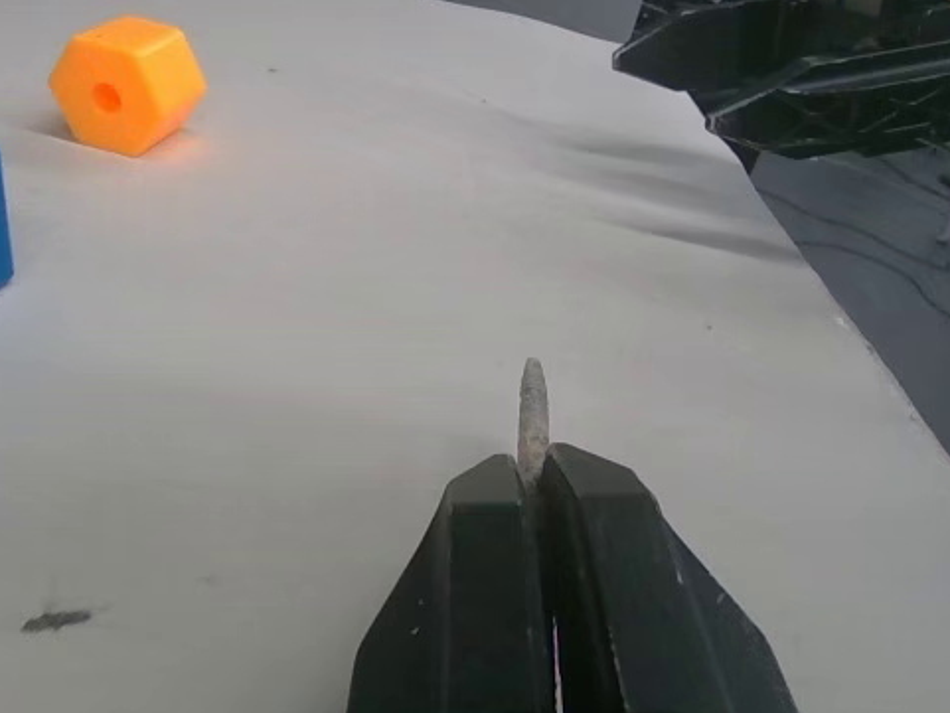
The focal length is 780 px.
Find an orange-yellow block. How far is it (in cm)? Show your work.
Position in the image: (127, 79)
Endpoints: (64, 116), (193, 51)
Size in pixels = √((193 - 64)² + (116 - 51)²) = 144 px
True size ≈ 3.9 cm
Depth = focal length · true size / size in pixels = 780 · 3.9 / 144 = 21.1 cm
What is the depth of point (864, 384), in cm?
20.0
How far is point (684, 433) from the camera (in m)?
0.162
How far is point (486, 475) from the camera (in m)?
0.089
